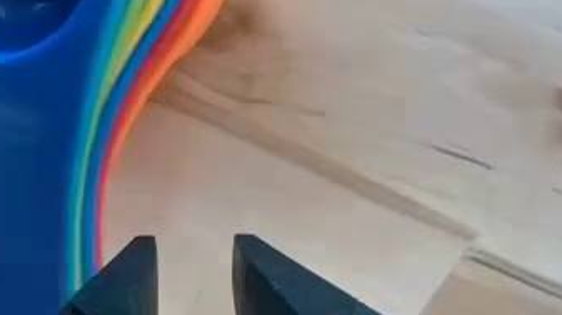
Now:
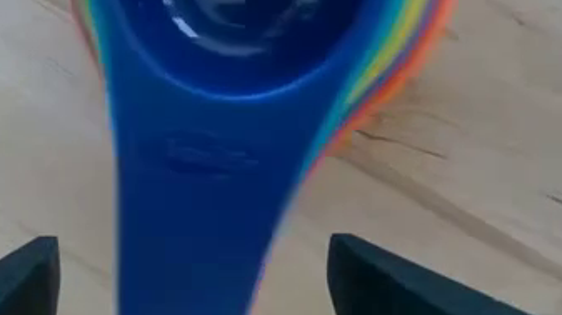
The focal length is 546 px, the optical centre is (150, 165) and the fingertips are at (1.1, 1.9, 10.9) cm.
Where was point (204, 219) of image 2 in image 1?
[8, 188]
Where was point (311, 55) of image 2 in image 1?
[68, 9]
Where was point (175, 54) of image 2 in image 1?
out of view
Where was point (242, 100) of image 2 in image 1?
[6, 59]
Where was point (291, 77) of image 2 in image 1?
[48, 32]
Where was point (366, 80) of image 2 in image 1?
[135, 30]
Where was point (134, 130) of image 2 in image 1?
out of view
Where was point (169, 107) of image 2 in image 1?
out of view
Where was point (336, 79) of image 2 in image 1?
[89, 29]
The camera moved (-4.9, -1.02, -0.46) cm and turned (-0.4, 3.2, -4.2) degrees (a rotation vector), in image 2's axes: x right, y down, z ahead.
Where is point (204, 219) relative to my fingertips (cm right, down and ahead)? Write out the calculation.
Same point in image 1: (8, 188)
Lens distortion: small
Without the rotation = (8, 188) rotated by (0.4, -3.2, 4.2) degrees = (-26, 173)
Disparity in x = -26 - 204 = -230 px
Pixels from centre = -26 - 150 = -176 px
Depth = (focal length * move right - pixels from centre * move ahead) / disparity = (546 * (-4.9) - (-176) * (-0.46)) / (-230) = (-2675.4 - 80.96) / (-230) = -2756.36 / (-230) = 12.0 cm
Right of the camera = (x - centre x) * depth / focal length = (204 - 150) * 12.0 / 546 = 1.2 cm
Down from the camera = (y - centre y) * depth / focal length = (219 - 165) * 12.0 / 546 = 1.2 cm
Offset = (right, down, depth) - fingertips = (1.2, 1.2, 12.0) - (1.1, 1.9, 10.9) = (0.1, -0.7, 1.1) cm
Would closing now pinch that exact spot? maybe
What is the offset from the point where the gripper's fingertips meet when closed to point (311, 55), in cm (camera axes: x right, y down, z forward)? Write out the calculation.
Same point in image 1: (68, 9)
Lens distortion: small
Without the rotation = (68, 9) rotated by (0.4, -3.2, 4.2) degrees = (48, -3)
Disparity in x = 48 - 311 = -263 px
Pixels from centre = 48 - 150 = -102 px
Depth = (focal length * move right - pixels from centre * move ahead) / disparity = (546 * (-4.9) - (-102) * (-0.46)) / (-263) = (-2675.4 - 46.92) / (-263) = -2722.32 / (-263) = 10.4 cm
Right of the camera = (x - centre x) * depth / focal length = (311 - 150) * 10.4 / 546 = 3.1 cm
Down from the camera = (y - centre y) * depth / focal length = (55 - 165) * 10.4 / 546 = -2.1 cm
Offset = (right, down, depth) - fingertips = (3.1, -2.1, 10.4) - (1.1, 1.9, 10.9) = (2.0, -4.0, -0.5) cm
Would closing now pinch that exact spot? no
